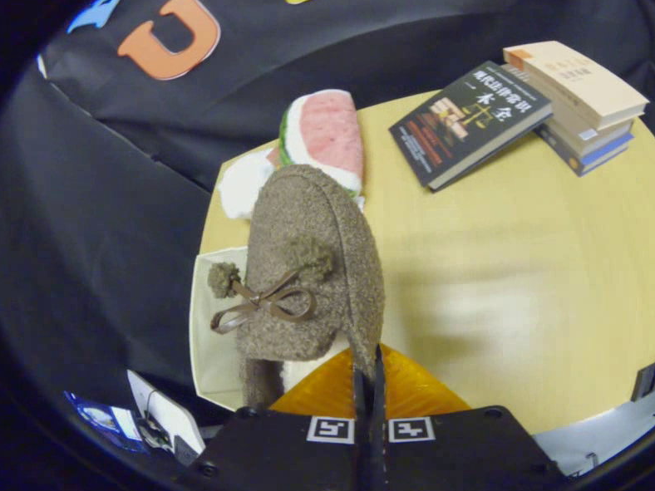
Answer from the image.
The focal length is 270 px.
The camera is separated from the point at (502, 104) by 29 centimeters.
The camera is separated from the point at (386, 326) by 38 centimeters.
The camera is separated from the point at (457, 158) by 35 centimeters.
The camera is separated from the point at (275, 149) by 53 centimeters.
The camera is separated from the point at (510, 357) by 27 centimeters.
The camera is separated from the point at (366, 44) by 45 centimeters.
